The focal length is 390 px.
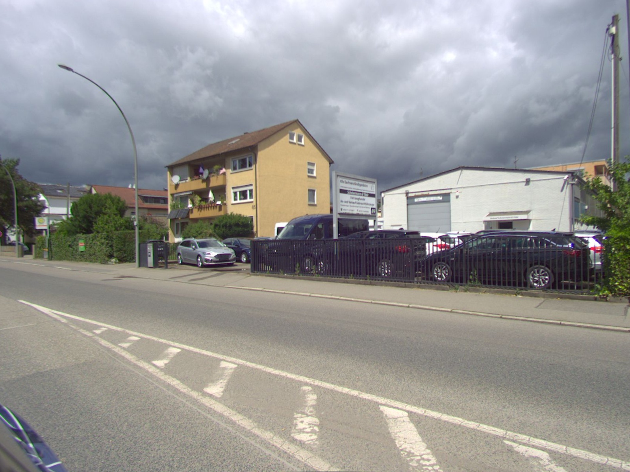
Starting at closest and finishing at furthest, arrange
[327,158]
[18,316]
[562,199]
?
1. [18,316]
2. [562,199]
3. [327,158]

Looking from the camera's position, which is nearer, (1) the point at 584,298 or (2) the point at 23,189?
(1) the point at 584,298

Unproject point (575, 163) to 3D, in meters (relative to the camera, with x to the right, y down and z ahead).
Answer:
(32.58, -8.88, 47.55)

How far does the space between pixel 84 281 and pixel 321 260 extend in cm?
1003

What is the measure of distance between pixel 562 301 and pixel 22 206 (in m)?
54.0

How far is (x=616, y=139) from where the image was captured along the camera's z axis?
911 cm

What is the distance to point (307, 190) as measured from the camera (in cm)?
3849

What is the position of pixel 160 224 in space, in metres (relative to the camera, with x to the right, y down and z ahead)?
(-16.43, -1.25, 42.69)

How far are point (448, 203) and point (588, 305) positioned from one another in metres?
24.9

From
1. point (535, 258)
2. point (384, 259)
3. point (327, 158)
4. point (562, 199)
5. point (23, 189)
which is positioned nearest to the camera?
point (535, 258)

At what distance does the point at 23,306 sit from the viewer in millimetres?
9601

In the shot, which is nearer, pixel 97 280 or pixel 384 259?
pixel 384 259

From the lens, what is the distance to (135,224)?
22270 mm

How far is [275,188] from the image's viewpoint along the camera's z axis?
35282 mm

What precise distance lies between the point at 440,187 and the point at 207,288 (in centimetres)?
2399

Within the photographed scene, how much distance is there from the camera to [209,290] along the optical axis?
41.8ft

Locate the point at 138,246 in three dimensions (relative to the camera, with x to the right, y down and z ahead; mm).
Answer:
(-9703, 560, 22173)

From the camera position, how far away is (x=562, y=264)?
908cm

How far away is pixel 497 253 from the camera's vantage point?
31.4 ft

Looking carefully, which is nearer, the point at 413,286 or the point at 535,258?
the point at 535,258

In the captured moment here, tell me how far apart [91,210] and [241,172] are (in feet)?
40.1

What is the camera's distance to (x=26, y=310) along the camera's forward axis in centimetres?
883

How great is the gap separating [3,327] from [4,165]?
5196 cm
